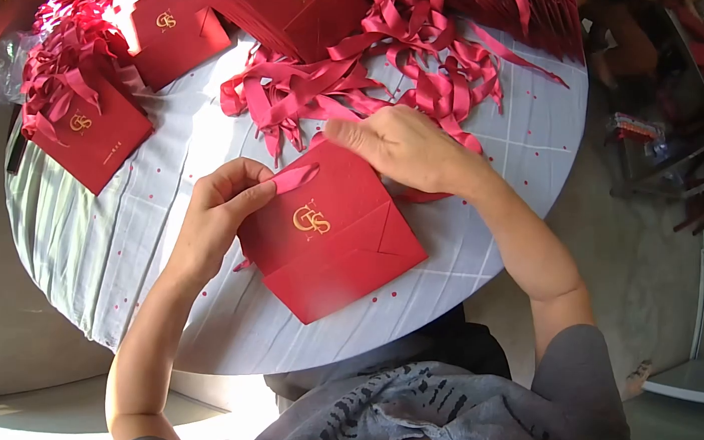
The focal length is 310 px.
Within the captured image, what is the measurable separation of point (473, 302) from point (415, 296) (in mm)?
866

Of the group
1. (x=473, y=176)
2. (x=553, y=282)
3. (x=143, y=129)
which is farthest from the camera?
(x=143, y=129)

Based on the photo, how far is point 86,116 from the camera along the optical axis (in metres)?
0.28

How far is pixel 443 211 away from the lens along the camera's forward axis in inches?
12.81

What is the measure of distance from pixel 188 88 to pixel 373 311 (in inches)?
14.84

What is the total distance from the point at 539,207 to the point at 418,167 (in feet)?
0.70

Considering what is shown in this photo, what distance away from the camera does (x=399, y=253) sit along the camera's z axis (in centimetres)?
27.6

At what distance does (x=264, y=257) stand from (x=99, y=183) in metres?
0.29

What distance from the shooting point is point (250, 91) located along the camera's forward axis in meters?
0.33

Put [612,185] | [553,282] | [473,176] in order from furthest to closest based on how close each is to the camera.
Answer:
[612,185]
[553,282]
[473,176]

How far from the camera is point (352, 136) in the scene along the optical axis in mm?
224

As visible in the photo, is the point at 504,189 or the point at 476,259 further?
the point at 476,259

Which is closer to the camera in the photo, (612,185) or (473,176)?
(473,176)

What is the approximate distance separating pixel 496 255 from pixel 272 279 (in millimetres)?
236

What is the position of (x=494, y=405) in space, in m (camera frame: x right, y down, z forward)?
(0.119, 0.156, 0.202)

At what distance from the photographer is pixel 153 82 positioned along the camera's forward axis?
357mm

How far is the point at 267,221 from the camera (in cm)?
27.6

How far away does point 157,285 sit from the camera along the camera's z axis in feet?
0.71

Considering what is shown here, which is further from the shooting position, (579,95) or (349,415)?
(579,95)

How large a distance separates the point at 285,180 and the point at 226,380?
3.817 ft

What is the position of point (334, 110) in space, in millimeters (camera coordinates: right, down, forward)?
(-20, -126, 343)

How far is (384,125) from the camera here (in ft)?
0.75

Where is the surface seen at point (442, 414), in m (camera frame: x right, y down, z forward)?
(0.085, 0.179, 0.234)
